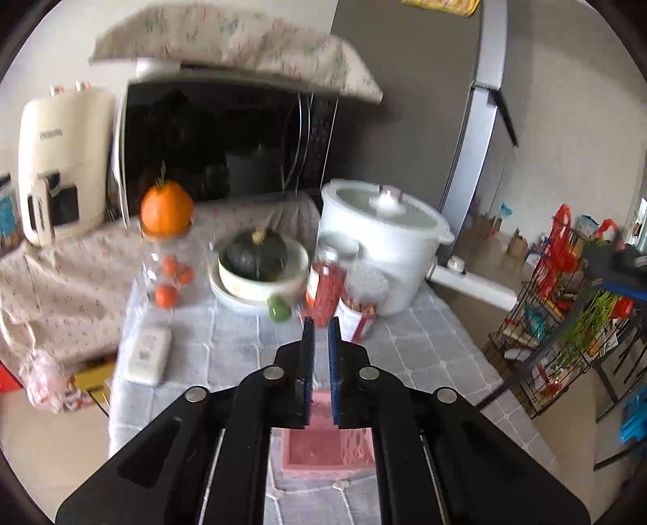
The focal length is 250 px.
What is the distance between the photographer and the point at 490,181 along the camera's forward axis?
59.3cm

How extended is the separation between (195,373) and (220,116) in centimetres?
41.4

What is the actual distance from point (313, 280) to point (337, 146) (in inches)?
22.86

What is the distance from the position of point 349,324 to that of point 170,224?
0.931 feet

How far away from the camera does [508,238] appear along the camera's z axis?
206.2 cm

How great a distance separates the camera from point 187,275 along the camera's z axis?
1.320ft

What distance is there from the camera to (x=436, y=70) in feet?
1.447

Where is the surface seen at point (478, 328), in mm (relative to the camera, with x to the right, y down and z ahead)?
(659, 271, 887)

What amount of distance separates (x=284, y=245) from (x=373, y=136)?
1.539ft

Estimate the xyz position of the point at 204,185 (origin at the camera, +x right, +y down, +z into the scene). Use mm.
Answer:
(-222, -148, 411)

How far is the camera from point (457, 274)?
0.415m

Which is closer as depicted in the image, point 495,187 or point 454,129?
point 454,129

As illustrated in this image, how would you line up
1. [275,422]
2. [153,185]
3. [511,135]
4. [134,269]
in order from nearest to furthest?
1. [275,422]
2. [153,185]
3. [134,269]
4. [511,135]

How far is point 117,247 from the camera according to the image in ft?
1.209

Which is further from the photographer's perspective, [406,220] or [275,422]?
[406,220]

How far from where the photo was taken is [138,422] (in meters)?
0.187

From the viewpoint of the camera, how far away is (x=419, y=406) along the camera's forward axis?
60 millimetres

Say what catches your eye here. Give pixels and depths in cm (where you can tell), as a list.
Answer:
- white pot [384, 242]: 34.8 cm
- grey tiled tablecloth [425, 364]: 36.0 cm
- green squash [257, 259]: 36.8 cm
- microwave [218, 137]: 37.9 cm
- wire rack [566, 331]
